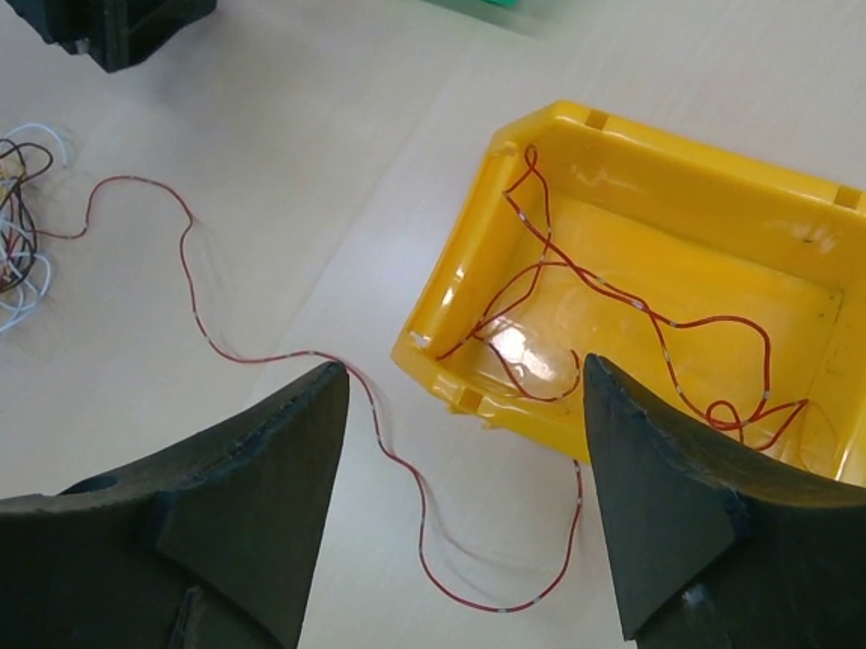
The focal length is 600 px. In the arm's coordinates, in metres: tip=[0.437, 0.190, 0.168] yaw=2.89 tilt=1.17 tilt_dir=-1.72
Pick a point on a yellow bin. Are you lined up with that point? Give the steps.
Yellow bin: pixel (815, 276)
Going straight down, the gripper lands at: (513, 398)
Offset right in the image ≈ 0.120 m
Offset up in the image ≈ 0.052 m
Image right, in the arm's axes = (cos(yaw), sin(yaw)) = (cos(2.89), sin(2.89)) = (-0.969, 0.249)
Image up, in the arm's axes = (-sin(yaw), cos(yaw)) = (-0.249, -0.969)
Move = offset right * image right + offset up * image up = 0.120 * (-0.969, 0.249) + 0.052 * (-0.249, -0.969) = (-0.129, -0.021) m
Target = tip + move = (0.437, 0.190) + (-0.129, -0.021) = (0.308, 0.169) m
Distance to move = sqrt((-0.129)^2 + (-0.021)^2) = 0.131 m
Lined up (within 0.02 m)? 0.131 >= 0.02, so no
